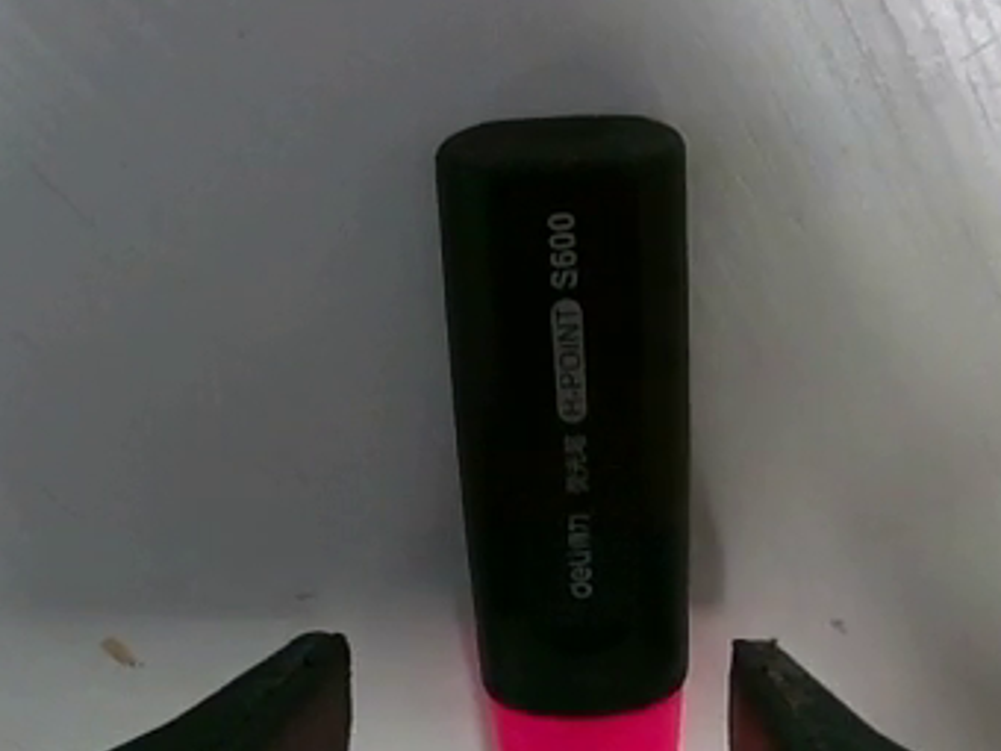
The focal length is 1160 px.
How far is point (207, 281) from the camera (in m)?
0.13
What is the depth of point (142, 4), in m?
0.11
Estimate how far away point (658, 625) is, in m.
0.14
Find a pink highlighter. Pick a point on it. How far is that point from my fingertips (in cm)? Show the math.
Where the fingertips would meet: pixel (534, 662), depth ≈ 14.9 cm
Pink highlighter: pixel (560, 210), depth ≈ 11.0 cm
Ahead = object depth - fingertip depth = 11.0 - 14.9 = -3.9 cm
Right of the fingertips ≈ 0.4 cm
Down from the fingertips ≈ -4.7 cm
Total distance = sqrt(ahead^2 + right^2 + down^2) = sqrt((-3.9)^2 + 0.4^2 + (-4.7)^2) = 6.1 cm
